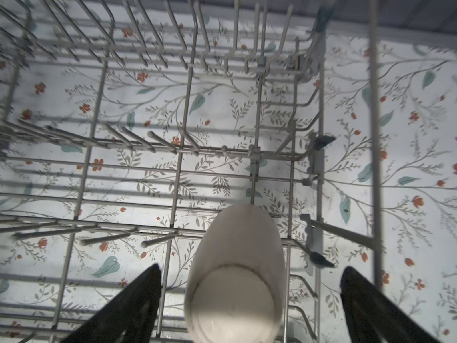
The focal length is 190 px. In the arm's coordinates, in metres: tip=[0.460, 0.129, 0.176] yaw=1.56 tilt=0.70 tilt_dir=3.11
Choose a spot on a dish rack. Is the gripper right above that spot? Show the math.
Dish rack: at (136, 60)
Where the gripper would land: (249, 272)
Gap right in the image ≈ -0.161 m
Gap up in the image ≈ 0.233 m
Image right, in the arm's axes = (cos(yaw), sin(yaw)) = (cos(1.56), sin(1.56)) = (0.011, 1.000)
Image up, in the arm's axes = (-sin(yaw), cos(yaw)) = (-1.000, 0.011)
Move = gap right * image right + gap up * image up = -0.161 * (0.011, 1.000) + 0.233 * (-1.000, 0.011) = (-0.235, -0.158) m
Target = tip + move = (0.460, 0.129) + (-0.235, -0.158) = (0.225, -0.029) m
Distance to move = sqrt((-0.235)^2 + (-0.158)^2) = 0.283 m
Lined up (within 0.02 m)? 0.283 >= 0.02, so no
